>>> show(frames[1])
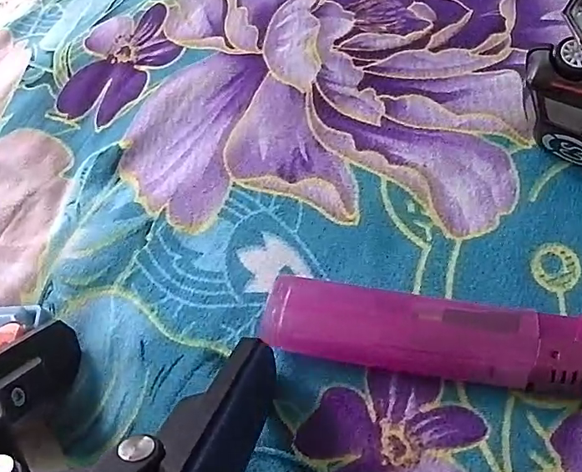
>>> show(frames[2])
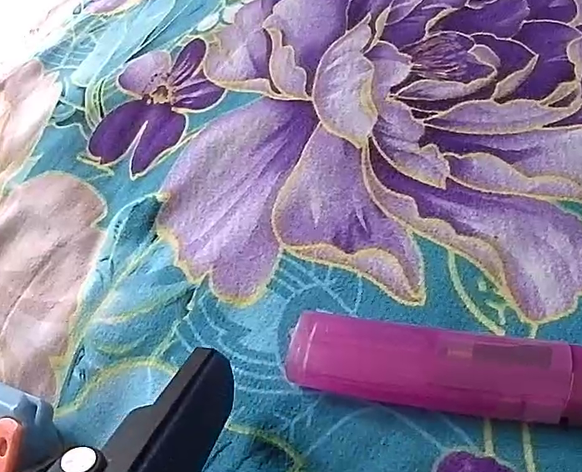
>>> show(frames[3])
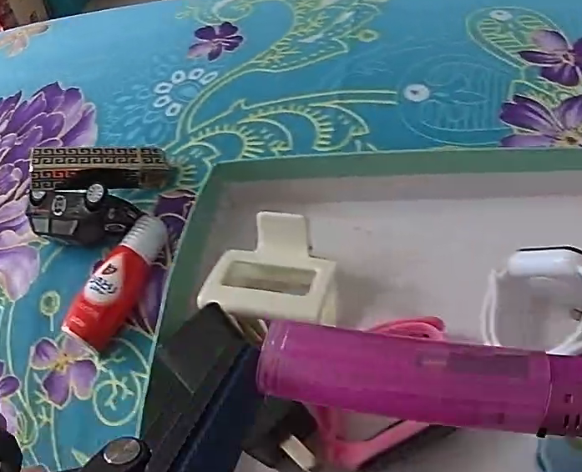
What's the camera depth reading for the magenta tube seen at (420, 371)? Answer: about 10.2 cm
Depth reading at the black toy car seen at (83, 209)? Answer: about 25.4 cm
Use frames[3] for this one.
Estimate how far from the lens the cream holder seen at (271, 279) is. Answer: about 21.4 cm
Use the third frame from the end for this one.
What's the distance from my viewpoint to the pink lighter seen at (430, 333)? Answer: about 11.1 cm
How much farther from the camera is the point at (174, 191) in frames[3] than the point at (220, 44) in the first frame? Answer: 7.5 cm
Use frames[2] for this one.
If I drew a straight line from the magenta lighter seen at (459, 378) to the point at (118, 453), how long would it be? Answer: about 7.1 cm
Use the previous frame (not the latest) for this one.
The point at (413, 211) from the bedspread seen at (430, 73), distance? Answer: about 6.1 cm
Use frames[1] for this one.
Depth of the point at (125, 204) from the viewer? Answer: about 17.6 cm
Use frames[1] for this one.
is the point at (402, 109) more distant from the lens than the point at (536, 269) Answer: yes
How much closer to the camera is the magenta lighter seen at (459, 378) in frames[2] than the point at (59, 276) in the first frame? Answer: 6.4 cm
